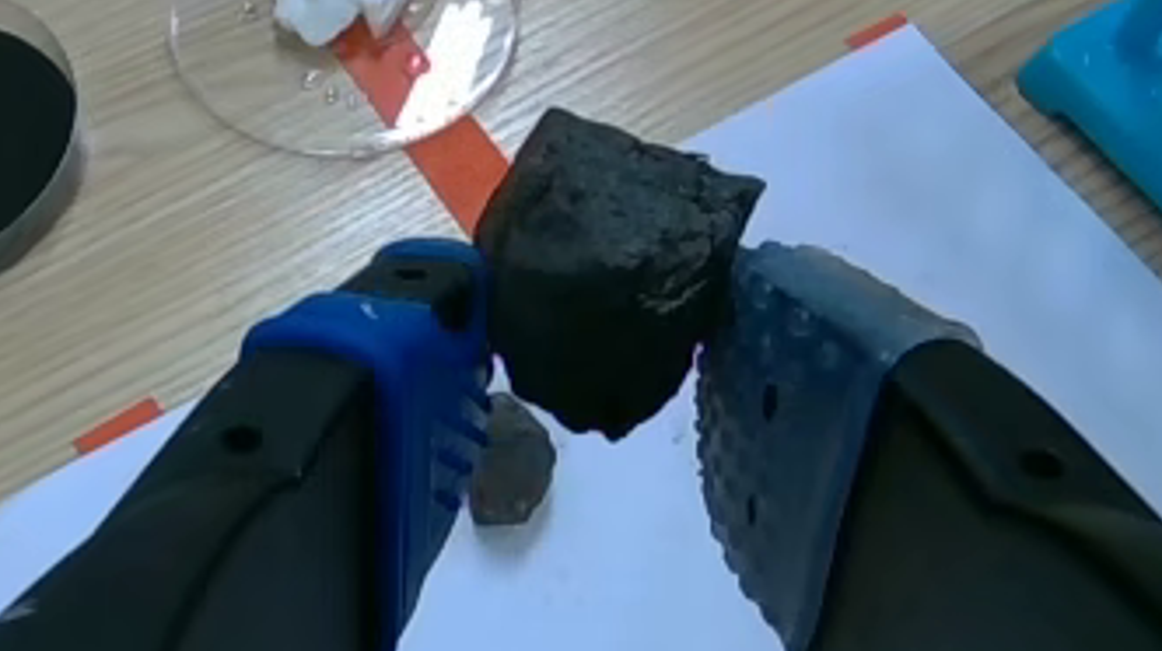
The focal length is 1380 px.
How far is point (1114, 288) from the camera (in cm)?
32.0
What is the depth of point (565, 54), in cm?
35.2
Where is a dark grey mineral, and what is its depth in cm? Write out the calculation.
Pixel: (614, 232)
Edges: (552, 410), (644, 146)
Apparent span = √((644 - 552)² + (410 - 146)²) = 280 px
Real span ≈ 3.0 cm
Distance = focal length × real span / apparent span = 1380 × 3.0 / 280 = 14.8 cm
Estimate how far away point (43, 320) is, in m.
0.312
